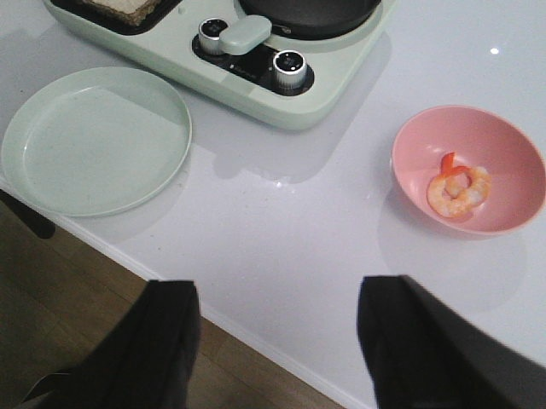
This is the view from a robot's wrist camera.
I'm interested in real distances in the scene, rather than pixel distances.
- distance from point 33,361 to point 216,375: 18.3 inches.
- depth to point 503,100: 19.0 inches.
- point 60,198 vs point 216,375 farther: Point 216,375.
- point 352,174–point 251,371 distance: 30.3 inches.
